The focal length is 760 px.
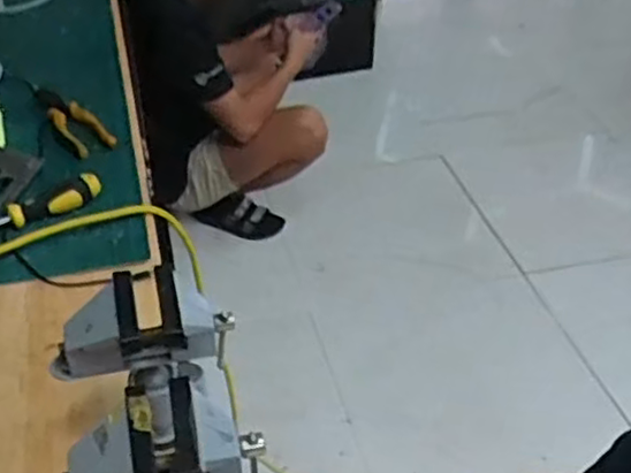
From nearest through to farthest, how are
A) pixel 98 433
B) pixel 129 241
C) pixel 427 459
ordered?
pixel 98 433
pixel 129 241
pixel 427 459

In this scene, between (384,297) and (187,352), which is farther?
(384,297)

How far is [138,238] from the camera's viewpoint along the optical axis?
2.891ft

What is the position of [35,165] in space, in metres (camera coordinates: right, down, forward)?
(-0.360, -0.091, 0.973)

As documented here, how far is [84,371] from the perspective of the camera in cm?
57.4

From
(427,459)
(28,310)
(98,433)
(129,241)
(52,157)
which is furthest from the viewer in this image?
(427,459)

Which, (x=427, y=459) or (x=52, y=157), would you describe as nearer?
(x=52, y=157)

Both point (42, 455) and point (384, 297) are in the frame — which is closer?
point (42, 455)

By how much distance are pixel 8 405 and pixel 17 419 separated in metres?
0.021

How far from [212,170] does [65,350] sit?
1.577 meters

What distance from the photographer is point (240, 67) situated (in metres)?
2.406

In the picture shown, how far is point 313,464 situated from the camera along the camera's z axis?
164.5cm

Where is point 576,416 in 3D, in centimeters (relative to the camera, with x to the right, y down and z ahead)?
(59.0, 40.9, 174.1)

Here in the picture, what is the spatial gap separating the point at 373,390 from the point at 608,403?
0.538m

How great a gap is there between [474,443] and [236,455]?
1.314m

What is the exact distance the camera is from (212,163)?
209.4 cm

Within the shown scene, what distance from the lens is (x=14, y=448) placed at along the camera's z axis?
25.12 inches

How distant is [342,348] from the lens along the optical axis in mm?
1838

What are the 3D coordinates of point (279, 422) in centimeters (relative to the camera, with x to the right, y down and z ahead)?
(-8.2, 41.8, 168.7)

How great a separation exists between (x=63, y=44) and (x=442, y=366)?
1100 millimetres

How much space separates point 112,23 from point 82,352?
82.4cm

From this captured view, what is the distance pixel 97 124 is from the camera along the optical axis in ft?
3.405

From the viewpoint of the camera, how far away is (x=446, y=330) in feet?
6.198
